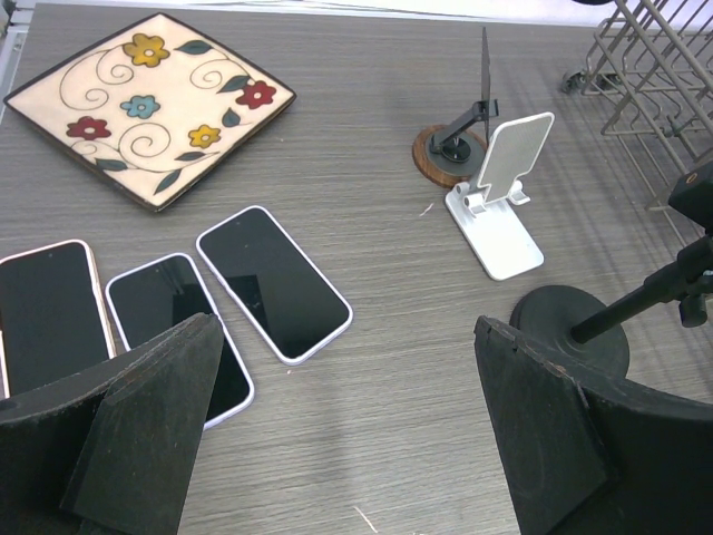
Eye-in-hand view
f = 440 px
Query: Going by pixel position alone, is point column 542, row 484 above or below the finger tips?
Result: Point column 542, row 484 appears below the finger tips in the photo.
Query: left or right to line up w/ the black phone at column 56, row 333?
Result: Should be left.
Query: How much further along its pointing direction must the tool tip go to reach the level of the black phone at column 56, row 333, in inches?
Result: 3.9 in forward.
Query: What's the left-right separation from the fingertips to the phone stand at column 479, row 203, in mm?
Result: Looks like 124 mm to the right.
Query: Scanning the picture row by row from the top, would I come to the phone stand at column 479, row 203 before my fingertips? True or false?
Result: True.
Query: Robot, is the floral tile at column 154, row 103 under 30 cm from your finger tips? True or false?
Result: false
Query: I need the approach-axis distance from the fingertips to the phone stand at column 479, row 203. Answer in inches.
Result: Around 9.4 in forward.
